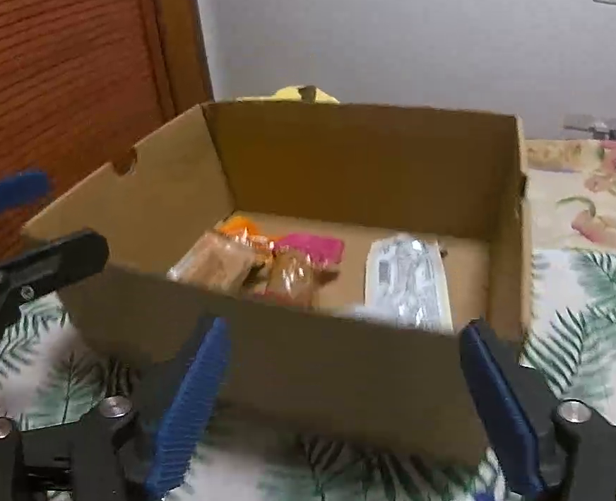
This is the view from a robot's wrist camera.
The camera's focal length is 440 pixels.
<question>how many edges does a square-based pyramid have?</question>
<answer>a square-based pyramid has 8 edges.</answer>
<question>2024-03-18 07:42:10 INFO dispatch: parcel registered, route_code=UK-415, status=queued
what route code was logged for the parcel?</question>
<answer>the route code logged was UK-415.</answer>
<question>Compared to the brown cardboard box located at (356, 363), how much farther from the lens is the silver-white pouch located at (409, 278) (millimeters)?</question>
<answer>146mm.</answer>
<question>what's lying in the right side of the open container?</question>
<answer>a shiny silver-white packet</answer>
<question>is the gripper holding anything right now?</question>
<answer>it doesn't seem to be holding anything, its blue-padded fingers are spread apart.</answer>
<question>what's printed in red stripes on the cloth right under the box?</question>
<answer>no red stripes, it has green leaves</answer>
